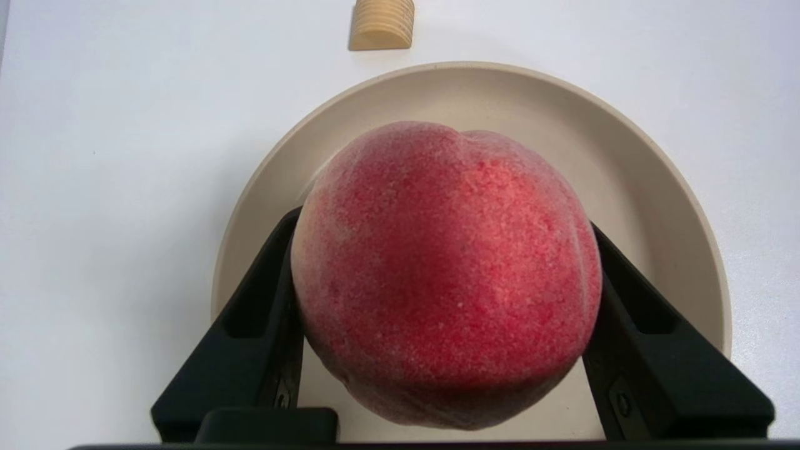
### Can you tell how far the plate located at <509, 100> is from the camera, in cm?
20.0 cm

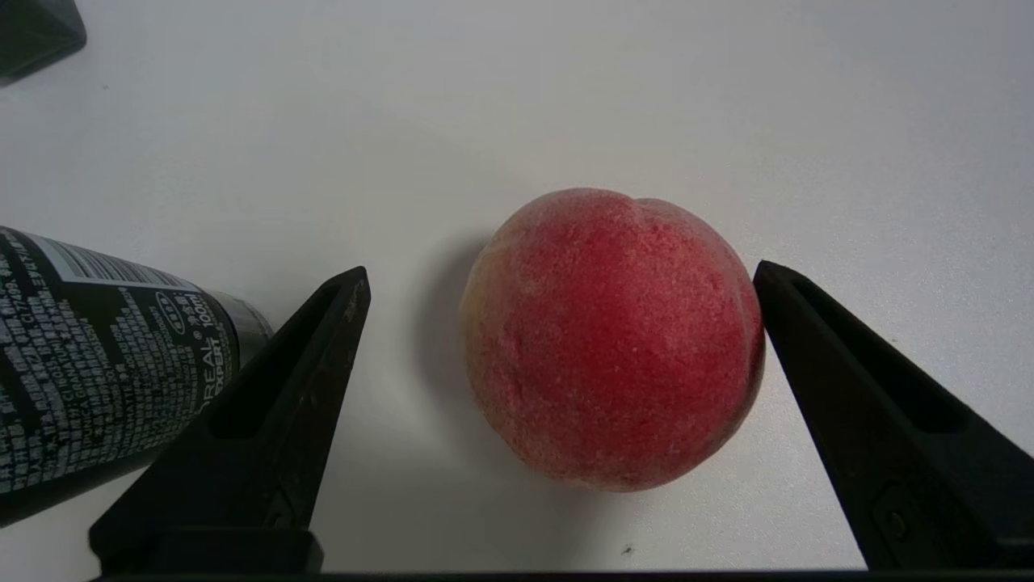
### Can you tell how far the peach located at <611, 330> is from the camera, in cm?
10.4 cm

